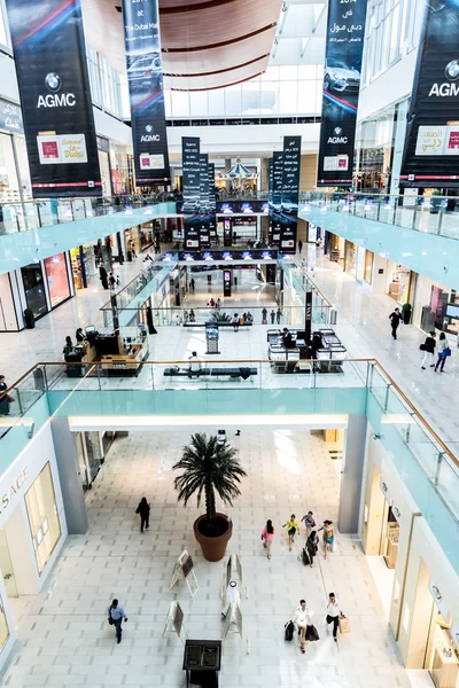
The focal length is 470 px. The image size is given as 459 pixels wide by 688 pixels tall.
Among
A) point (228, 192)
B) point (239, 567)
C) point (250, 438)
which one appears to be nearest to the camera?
point (239, 567)

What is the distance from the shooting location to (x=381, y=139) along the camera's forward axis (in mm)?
26297

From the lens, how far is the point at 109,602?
10547 mm

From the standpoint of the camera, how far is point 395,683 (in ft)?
28.3

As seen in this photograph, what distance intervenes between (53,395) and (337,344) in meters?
8.42

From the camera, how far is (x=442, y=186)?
9.64m

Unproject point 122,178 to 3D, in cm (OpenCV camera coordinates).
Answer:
(-928, -1435, 4103)

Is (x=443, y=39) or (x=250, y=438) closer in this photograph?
(x=443, y=39)

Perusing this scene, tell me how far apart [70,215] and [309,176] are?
117 feet

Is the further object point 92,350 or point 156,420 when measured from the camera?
point 92,350

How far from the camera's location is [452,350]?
16.3 metres

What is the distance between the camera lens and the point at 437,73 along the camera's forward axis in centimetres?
891

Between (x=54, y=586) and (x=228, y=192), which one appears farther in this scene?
(x=228, y=192)

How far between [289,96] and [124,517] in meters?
41.4

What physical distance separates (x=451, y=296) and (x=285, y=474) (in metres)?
8.58

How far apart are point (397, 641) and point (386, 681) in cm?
92

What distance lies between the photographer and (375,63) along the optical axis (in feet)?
89.5

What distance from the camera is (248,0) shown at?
19906 mm

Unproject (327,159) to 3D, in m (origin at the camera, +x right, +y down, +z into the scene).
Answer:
(3.41, -6.41, 16.50)

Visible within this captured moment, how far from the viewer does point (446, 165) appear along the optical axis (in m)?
9.60

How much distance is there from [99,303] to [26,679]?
681 inches

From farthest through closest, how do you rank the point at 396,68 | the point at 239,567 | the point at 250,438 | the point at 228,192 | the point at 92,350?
1. the point at 228,192
2. the point at 396,68
3. the point at 250,438
4. the point at 92,350
5. the point at 239,567

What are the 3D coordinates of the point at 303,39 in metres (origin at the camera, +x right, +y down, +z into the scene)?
(6.52, -26.82, 41.75)
